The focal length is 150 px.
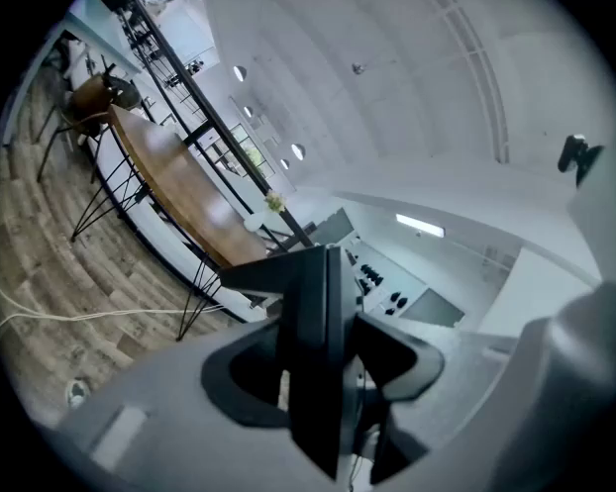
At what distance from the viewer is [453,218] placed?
1360 mm

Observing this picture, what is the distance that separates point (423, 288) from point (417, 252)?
1043 millimetres

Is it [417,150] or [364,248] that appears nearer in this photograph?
[417,150]

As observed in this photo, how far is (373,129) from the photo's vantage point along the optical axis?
11.305 feet

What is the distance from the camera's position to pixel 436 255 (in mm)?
3261

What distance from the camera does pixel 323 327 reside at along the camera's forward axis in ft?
0.279

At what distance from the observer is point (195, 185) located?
835 millimetres

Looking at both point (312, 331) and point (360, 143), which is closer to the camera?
point (312, 331)

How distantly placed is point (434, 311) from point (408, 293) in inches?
33.08

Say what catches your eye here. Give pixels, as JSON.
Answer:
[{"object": "telephone", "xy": [317, 357]}]

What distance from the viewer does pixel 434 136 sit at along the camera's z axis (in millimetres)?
2117

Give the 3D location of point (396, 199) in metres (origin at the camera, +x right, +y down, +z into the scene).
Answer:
(1.489, -0.789, 2.223)

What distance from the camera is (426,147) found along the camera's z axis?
2488 millimetres

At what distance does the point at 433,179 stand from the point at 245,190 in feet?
11.501

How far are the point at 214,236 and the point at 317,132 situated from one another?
590.4 cm

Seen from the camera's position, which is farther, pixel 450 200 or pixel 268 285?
pixel 450 200

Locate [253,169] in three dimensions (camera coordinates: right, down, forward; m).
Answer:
(-0.531, -0.728, 1.300)

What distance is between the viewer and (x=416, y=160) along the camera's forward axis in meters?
2.630
